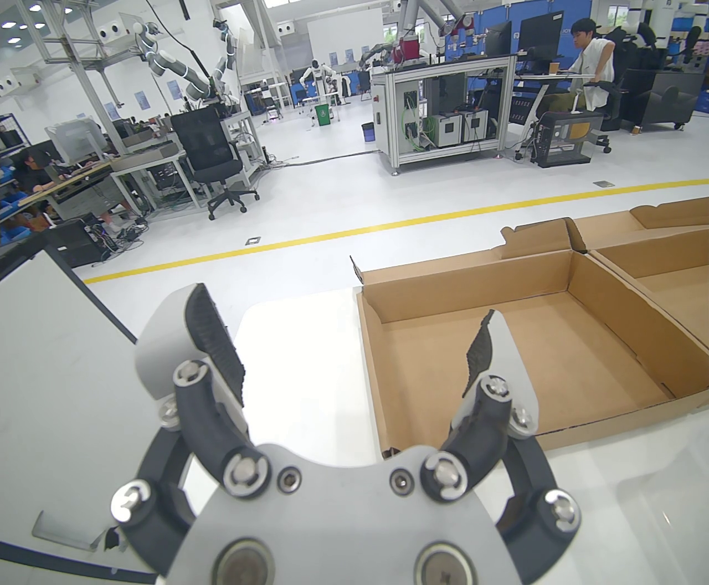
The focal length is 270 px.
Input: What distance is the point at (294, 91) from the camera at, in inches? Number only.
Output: 228.8
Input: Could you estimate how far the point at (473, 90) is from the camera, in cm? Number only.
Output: 330.6
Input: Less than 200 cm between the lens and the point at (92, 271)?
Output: no
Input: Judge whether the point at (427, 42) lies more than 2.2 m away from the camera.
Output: yes
